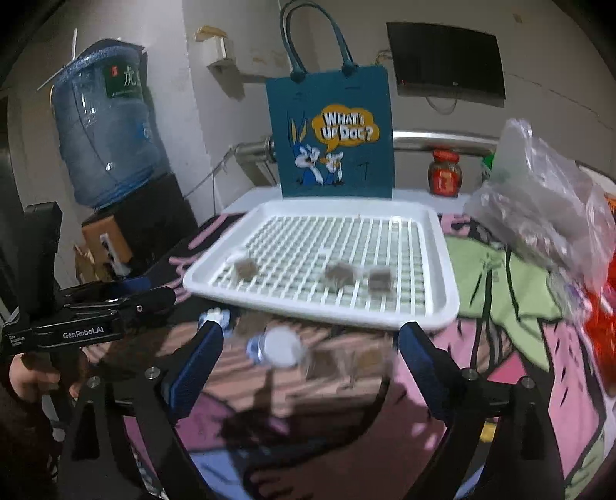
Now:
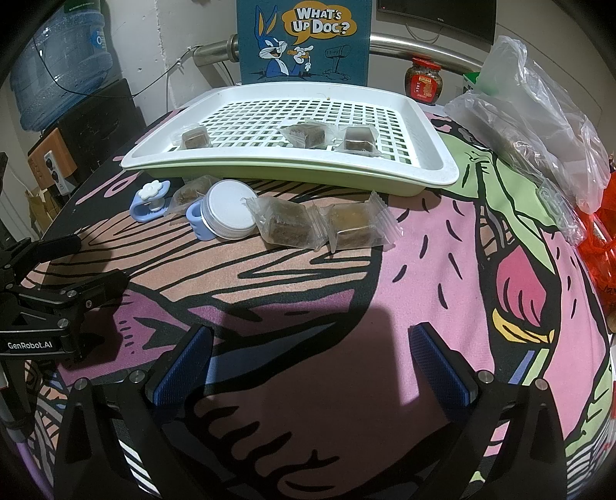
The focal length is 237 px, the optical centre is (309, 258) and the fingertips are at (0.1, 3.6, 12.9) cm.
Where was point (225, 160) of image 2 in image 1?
[274, 308]
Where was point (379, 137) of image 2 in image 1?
[400, 267]
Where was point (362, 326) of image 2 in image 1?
[367, 434]
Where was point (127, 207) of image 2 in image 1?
[191, 320]
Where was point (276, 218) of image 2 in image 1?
[313, 364]
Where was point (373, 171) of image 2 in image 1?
[388, 327]
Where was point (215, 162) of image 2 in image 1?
[266, 308]
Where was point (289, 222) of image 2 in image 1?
[321, 367]
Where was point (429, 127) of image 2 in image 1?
[443, 253]
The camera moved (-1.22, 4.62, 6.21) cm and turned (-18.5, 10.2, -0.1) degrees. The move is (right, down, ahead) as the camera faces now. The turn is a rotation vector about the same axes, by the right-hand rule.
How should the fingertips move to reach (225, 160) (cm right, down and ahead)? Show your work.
In image 1: (274, 308)
Lens distortion: too large to triangulate
Estimated depth ≈ 15.1 cm
Right of the camera ≈ -6.1 cm
Down from the camera ≈ -7.0 cm
Offset = (right, down, depth) − fingertips = (-6.1, -7.0, 15.1) − (0.1, 3.6, 12.9) = (-6.2, -10.6, 2.2) cm
Between the fingers? no
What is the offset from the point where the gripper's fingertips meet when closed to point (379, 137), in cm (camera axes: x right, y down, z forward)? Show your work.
In image 1: (400, 267)
Lens distortion: too large to triangulate
Estimated depth ≈ 21.7 cm
Right of the camera ≈ 7.3 cm
Down from the camera ≈ -12.6 cm
Offset = (right, down, depth) − fingertips = (7.3, -12.6, 21.7) − (0.1, 3.6, 12.9) = (7.2, -16.2, 8.8) cm
Between the fingers? no
